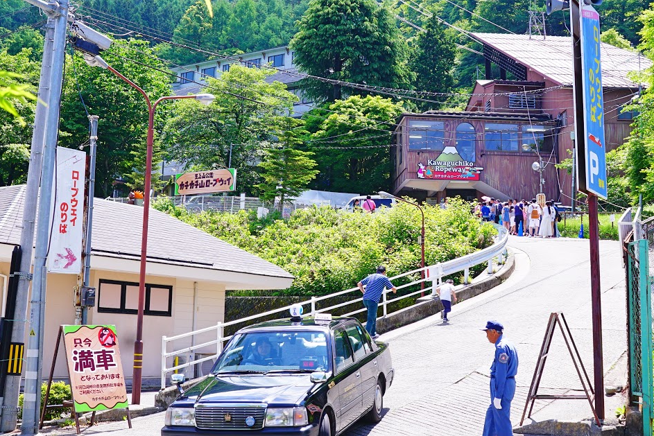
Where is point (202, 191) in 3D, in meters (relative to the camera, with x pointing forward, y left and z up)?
(37.48, 5.95, 1.28)

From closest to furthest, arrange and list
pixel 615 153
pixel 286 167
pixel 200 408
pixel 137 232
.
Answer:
pixel 200 408, pixel 137 232, pixel 615 153, pixel 286 167

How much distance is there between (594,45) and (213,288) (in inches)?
609

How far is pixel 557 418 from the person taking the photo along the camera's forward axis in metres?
11.2

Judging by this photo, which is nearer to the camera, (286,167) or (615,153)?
(615,153)

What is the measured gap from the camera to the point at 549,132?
55.0 metres

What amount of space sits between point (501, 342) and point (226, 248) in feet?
53.9

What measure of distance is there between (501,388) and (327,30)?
55154 millimetres

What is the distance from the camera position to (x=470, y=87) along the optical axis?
2910 inches

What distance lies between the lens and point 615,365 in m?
14.9

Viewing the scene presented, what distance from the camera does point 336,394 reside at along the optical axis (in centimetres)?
1064

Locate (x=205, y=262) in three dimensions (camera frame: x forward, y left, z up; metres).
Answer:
(22.52, 3.48, -1.26)

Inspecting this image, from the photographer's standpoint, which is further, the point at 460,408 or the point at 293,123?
the point at 293,123

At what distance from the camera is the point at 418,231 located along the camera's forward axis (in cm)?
3373

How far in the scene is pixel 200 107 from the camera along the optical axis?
163 ft

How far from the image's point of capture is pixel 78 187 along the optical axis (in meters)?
15.6

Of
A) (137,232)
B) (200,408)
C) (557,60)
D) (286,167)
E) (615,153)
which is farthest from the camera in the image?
(557,60)

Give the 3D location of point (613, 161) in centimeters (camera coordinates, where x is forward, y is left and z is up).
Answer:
(2942, -1076, 215)

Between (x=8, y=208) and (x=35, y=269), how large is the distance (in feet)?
22.1

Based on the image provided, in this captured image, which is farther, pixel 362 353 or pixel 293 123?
pixel 293 123

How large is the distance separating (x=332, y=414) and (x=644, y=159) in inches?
756

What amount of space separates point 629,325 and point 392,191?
4837 cm

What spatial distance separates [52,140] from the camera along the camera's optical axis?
563 inches
